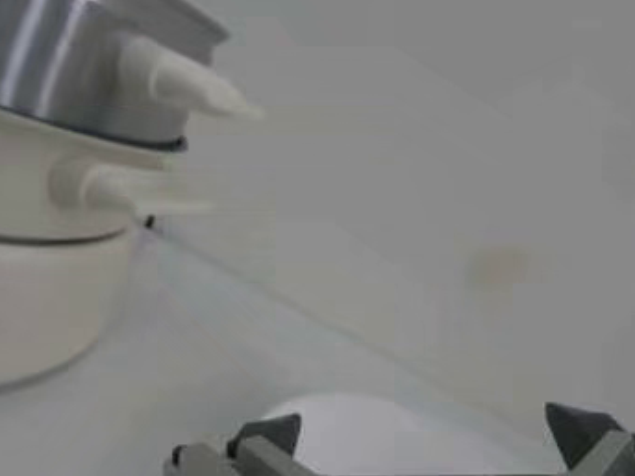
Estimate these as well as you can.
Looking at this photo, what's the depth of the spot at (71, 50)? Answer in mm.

275

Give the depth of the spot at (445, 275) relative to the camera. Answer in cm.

64.7

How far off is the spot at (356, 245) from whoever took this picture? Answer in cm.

66.8

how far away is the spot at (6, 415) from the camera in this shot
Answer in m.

0.329

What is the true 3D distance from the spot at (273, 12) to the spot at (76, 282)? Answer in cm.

44.8

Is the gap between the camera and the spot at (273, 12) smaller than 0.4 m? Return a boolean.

false

